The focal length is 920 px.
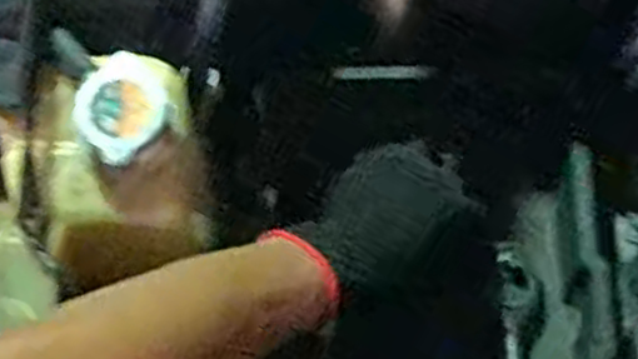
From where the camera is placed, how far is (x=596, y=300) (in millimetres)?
533

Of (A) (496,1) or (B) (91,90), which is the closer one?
(B) (91,90)

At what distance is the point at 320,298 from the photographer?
47.7 centimetres

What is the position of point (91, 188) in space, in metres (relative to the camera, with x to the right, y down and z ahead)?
(-0.114, 0.004, 0.455)

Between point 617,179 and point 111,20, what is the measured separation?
318mm

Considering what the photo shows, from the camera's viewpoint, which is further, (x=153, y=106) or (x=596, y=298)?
(x=596, y=298)

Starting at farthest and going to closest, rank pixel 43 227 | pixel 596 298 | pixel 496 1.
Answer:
pixel 496 1, pixel 596 298, pixel 43 227

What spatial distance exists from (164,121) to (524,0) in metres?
0.292

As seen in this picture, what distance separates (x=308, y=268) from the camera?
0.462 metres

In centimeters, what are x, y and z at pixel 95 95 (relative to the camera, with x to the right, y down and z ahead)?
(-10.8, -4.0, 44.3)

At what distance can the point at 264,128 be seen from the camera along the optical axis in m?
0.666

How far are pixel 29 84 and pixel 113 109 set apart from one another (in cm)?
4.7

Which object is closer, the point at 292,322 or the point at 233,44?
the point at 292,322

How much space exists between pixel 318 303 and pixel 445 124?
0.735 feet

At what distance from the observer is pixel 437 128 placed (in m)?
0.655

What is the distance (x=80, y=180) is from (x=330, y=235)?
0.175m

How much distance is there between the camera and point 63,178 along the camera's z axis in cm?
45.2

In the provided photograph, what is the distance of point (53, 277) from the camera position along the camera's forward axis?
0.435 metres

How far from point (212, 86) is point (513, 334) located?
0.242 meters

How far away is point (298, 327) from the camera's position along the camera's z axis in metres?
0.467

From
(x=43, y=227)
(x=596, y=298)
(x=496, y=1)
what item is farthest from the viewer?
(x=496, y=1)

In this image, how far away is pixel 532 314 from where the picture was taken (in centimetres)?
57.1

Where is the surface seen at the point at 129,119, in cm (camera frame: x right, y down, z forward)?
(-9.0, -2.8, 43.4)
